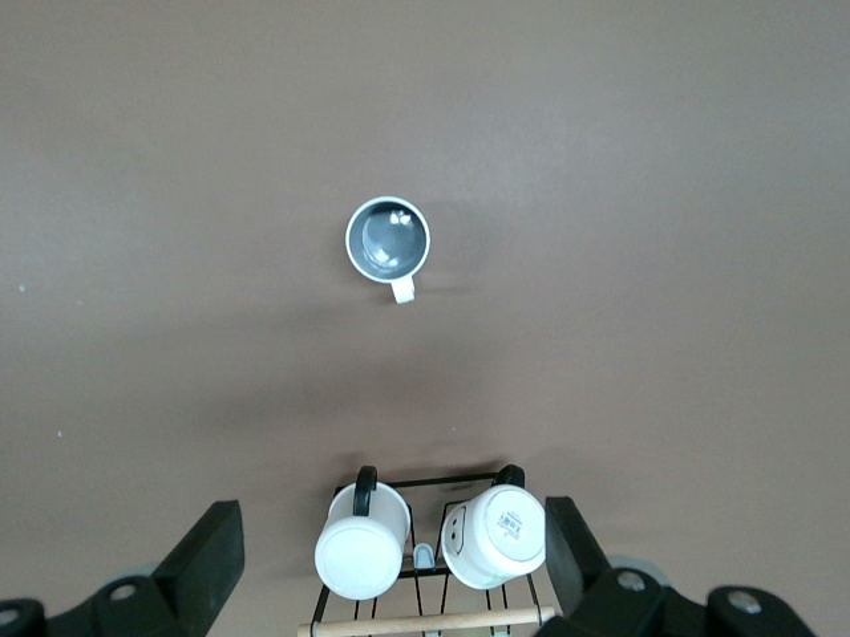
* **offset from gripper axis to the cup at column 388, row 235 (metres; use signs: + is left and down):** (+0.029, -0.106)
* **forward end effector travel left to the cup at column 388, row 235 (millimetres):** 423
